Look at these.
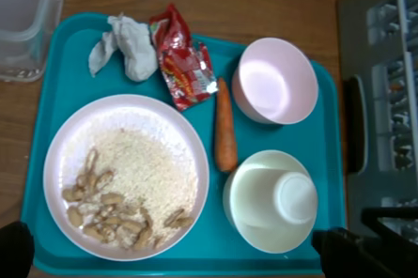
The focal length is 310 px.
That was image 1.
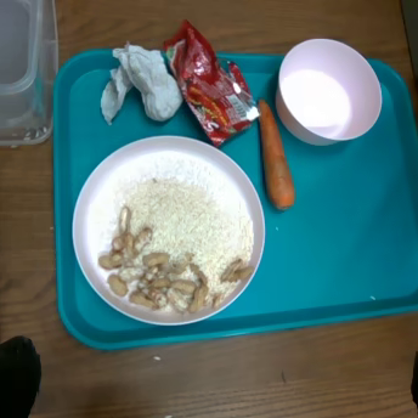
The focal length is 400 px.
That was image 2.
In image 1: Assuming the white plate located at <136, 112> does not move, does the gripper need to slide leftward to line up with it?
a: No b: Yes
b
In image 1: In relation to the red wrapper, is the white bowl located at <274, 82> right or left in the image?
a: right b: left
a
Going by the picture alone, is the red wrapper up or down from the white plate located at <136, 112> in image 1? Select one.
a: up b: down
a
